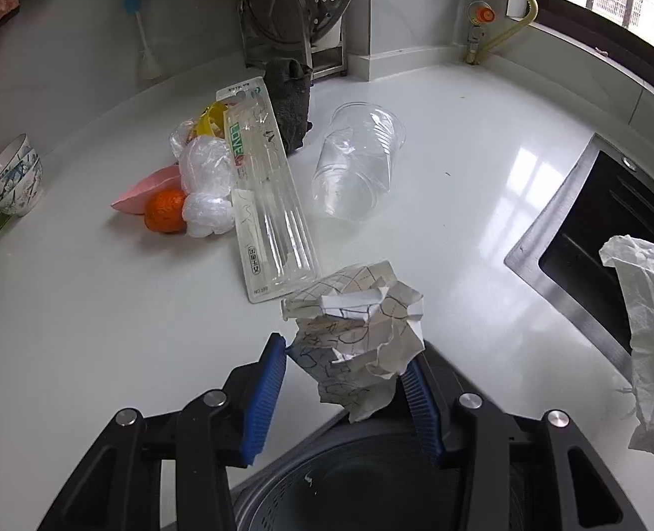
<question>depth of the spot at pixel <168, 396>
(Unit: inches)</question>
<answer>roughly 6.6 in</answer>
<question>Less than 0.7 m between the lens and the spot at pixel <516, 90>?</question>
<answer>yes</answer>
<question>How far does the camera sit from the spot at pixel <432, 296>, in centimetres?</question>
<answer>roughly 19.9 cm</answer>
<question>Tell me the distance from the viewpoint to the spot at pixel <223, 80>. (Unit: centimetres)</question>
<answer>roughly 47.9 cm</answer>
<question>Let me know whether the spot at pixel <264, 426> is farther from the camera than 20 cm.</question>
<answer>no</answer>
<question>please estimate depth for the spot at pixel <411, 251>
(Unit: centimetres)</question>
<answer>roughly 22.2 cm</answer>
